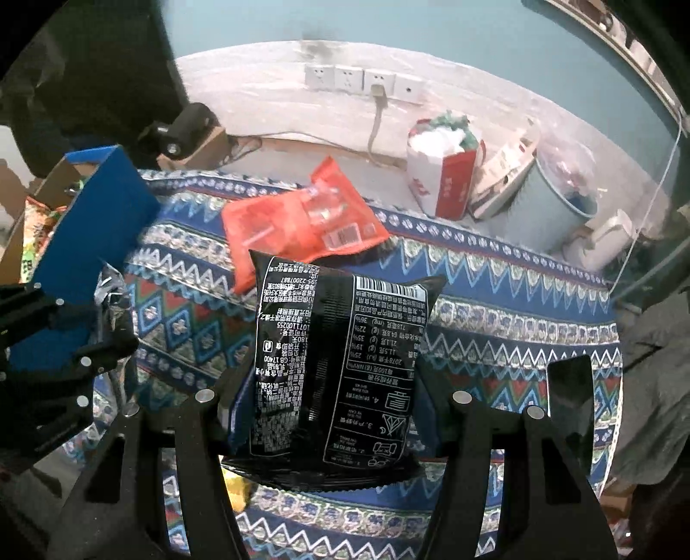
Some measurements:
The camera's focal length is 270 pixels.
the depth at the black snack bag located at 337,366? (in inches) Answer: 3.7 inches
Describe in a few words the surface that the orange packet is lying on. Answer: A table with a patterned blue cloth
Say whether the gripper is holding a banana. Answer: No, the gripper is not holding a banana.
Pick the nearer of pixel 191,374 and pixel 156,139. Answer: pixel 191,374
Taking 10 inches as the threshold, is the grey bin located at 552,198 beyond it from the camera? (Y/N) Answer: Y
The red-and-white bag located at 444,172 vs the cloth located at 496,302: is the first one nearer the camera? (Y/N) Answer: N
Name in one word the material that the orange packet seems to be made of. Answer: Plastic
